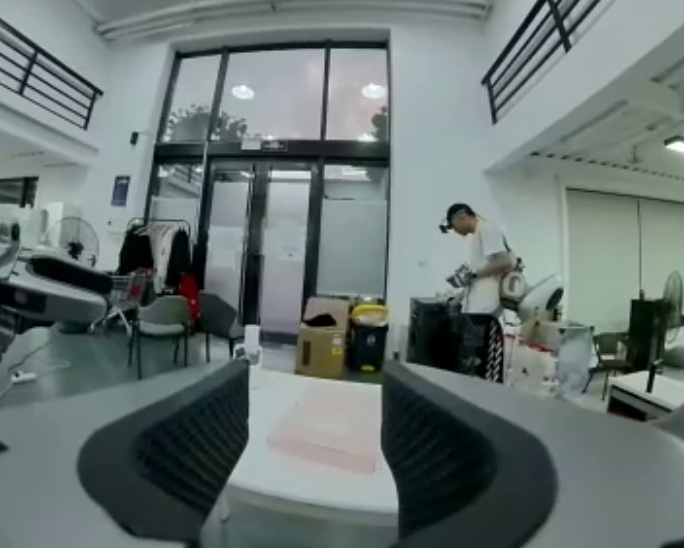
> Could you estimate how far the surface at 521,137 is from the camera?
2.48 metres
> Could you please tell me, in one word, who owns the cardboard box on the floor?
Unknown
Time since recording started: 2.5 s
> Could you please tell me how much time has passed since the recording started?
2.5 seconds have passed since the recording started.
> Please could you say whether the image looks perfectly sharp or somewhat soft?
The image looks somewhat soft, with limited fine detail.
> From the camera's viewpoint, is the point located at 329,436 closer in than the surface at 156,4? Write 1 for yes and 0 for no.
1
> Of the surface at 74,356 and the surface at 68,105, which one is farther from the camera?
the surface at 68,105
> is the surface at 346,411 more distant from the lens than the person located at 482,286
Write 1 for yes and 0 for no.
0
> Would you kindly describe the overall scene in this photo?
The photo shows a high-ceilinged indoor space with white walls, tall dark-framed glass doors and railings on an upper level. Someone in a white top and a dark cap stands on the right, while chairs, a clothes rack, fans and a cardboard box are spread around the room. Two dark, ridged gripper fingers frame a white table in the foreground.
